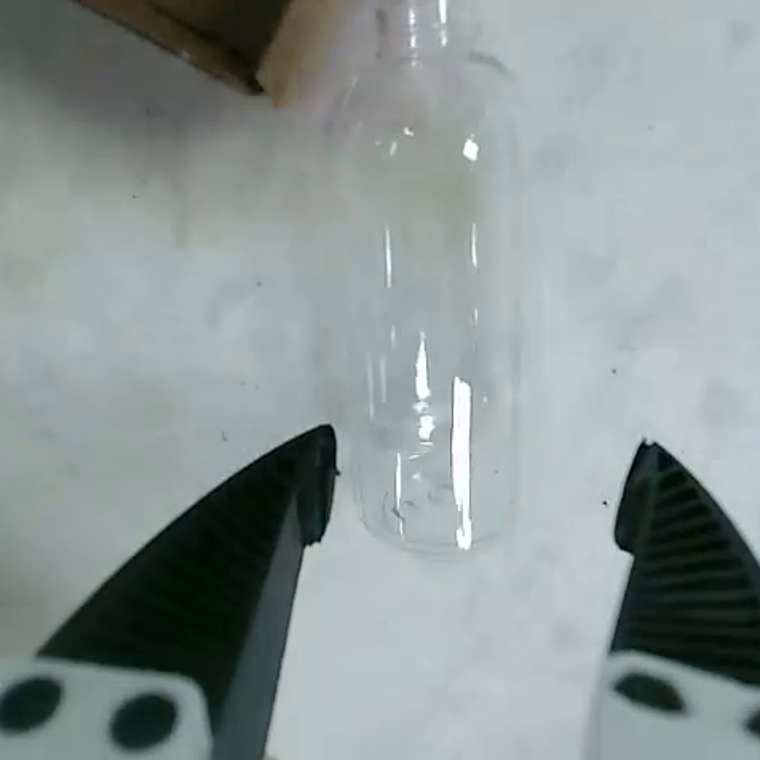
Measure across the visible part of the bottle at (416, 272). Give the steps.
Actual span ≈ 4.5 cm
Endpoints: (333, 272), (517, 274)
Span in the image = √((517 − 333)² + (274 − 272)²) = 184 px
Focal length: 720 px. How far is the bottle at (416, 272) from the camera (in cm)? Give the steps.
Distance from the camera = focal length × actual span ÷ span in the image = 720 × 4.5 ÷ 184 = 17.6 cm
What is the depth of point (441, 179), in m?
0.168
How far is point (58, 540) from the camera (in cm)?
19.6
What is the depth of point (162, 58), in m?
0.158
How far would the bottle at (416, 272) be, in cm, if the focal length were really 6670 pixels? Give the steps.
Distance from the camera = focal length × actual span ÷ span in the image = 6670 × 4.5 ÷ 184 = 163.1 cm
